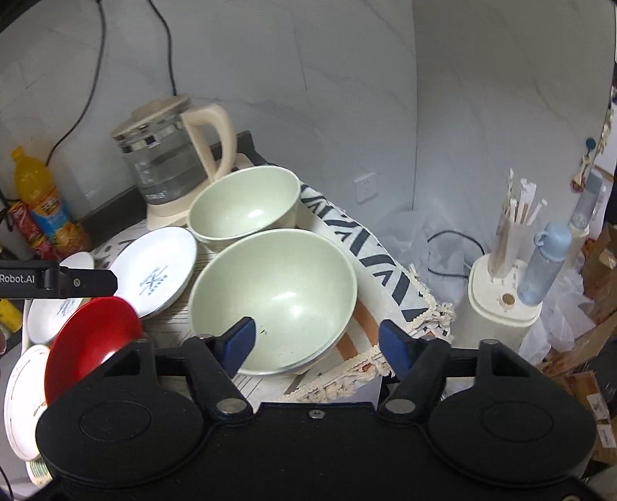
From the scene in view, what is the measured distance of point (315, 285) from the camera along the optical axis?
0.288m

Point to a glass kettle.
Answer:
(169, 165)

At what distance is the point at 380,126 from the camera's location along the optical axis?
0.788m

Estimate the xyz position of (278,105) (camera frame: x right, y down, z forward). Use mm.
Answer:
(-89, -346, 597)

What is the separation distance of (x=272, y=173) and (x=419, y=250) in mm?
691

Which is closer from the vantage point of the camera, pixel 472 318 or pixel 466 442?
pixel 466 442

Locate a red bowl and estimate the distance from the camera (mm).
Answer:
[93,339], 256 mm

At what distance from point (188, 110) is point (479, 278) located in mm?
671

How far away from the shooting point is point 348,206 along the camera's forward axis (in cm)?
91.8

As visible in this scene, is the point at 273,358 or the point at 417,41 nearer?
the point at 273,358

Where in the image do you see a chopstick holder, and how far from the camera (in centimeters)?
[508,232], 48.4 centimeters

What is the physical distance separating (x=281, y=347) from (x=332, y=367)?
54 mm

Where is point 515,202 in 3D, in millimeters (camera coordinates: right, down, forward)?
(373, -98, 441)

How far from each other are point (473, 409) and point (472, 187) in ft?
2.933

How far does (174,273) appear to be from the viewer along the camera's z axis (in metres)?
0.371

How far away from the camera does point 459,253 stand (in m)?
0.920

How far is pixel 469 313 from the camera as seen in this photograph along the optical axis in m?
0.576

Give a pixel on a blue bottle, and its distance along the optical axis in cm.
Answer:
[544, 266], 43.0 cm

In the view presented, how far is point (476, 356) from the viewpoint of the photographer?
7.7 cm

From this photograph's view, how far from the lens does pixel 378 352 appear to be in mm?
271

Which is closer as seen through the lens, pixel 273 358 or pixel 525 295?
pixel 273 358
